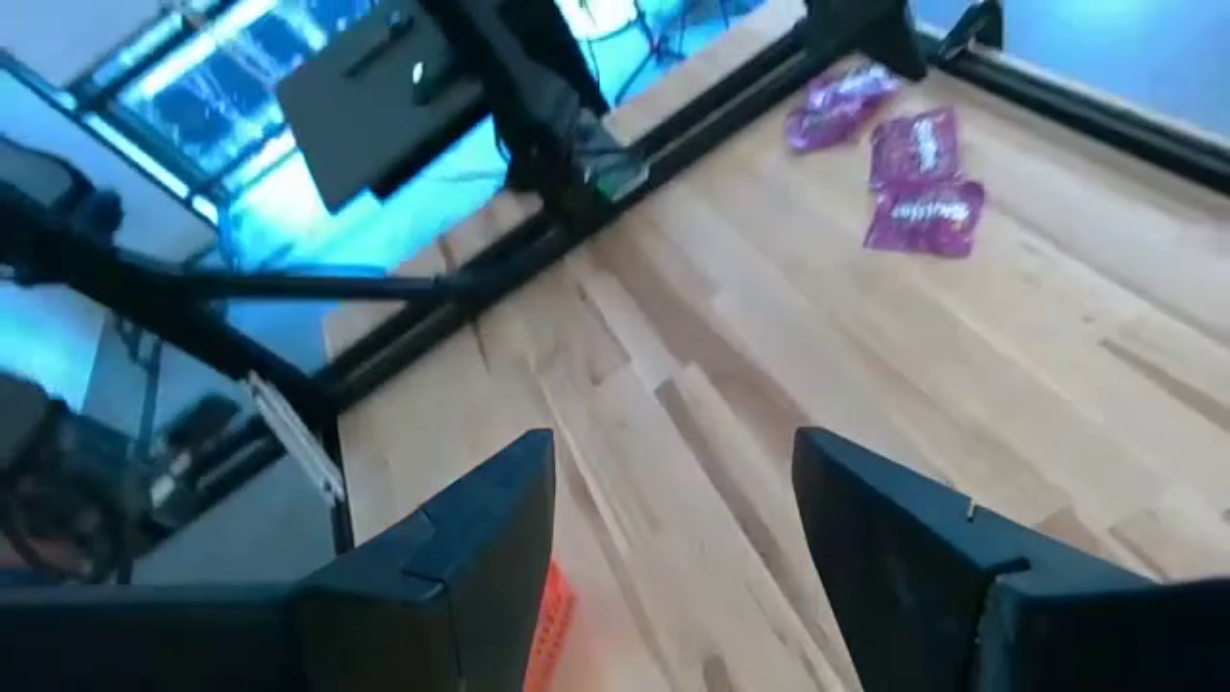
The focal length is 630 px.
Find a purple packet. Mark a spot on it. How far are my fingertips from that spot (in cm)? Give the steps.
Where the fingertips would meet: at (688, 455), depth ≈ 10.9 cm
Purple packet: at (925, 222), depth ≈ 51.5 cm
Forward = object depth − fingertip depth = 51.5 − 10.9 = 40.6 cm
Right of the fingertips ≈ 23.6 cm
Down from the fingertips ≈ -12.4 cm
Straight-line distance = √(forward² + right² + down²) = √(40.6² + 23.6² + (-12.4)²) = 48.6 cm
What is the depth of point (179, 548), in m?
0.689
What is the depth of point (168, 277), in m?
0.528
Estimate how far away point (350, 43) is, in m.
1.163
